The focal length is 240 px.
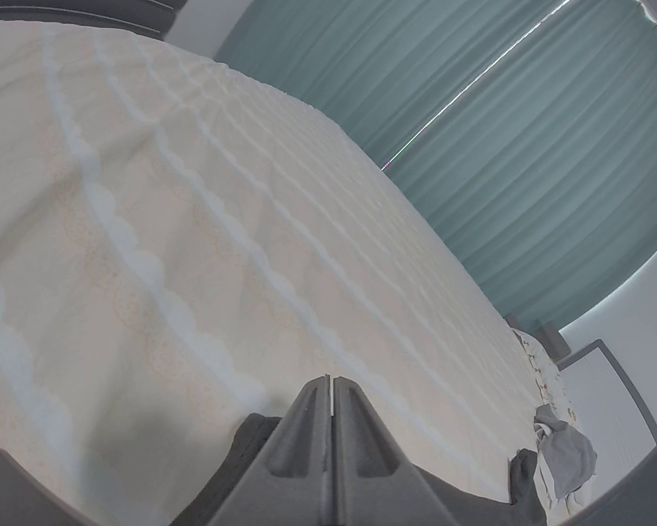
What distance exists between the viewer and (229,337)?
126 millimetres

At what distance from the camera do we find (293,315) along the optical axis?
6.69 inches

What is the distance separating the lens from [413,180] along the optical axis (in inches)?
54.56

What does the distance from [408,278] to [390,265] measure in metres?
0.050

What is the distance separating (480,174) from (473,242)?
424 millimetres

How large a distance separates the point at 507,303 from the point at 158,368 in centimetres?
192.4

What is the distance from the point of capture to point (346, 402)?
0.078 m

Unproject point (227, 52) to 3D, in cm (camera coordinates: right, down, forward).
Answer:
(-83.1, -171.2, 148.7)

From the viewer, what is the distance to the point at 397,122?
1.309m

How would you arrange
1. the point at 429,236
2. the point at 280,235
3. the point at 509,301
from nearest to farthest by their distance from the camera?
the point at 280,235 → the point at 429,236 → the point at 509,301

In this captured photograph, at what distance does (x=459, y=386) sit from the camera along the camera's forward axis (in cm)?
28.5

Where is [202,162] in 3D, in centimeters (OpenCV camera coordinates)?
(-11.7, -9.3, 19.9)

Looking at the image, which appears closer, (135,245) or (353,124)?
(135,245)

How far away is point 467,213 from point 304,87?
1354mm

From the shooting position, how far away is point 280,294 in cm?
17.4

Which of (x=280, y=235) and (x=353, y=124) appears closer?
(x=280, y=235)

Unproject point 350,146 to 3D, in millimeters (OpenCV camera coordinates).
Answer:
(85, -456, 888)

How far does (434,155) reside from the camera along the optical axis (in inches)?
51.12

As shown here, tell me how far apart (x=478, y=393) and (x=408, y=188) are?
4.296 feet

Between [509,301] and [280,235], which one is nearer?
[280,235]

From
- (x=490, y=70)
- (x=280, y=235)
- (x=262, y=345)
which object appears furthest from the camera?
(x=490, y=70)

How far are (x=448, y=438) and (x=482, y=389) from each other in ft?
0.638

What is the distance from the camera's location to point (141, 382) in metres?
0.082
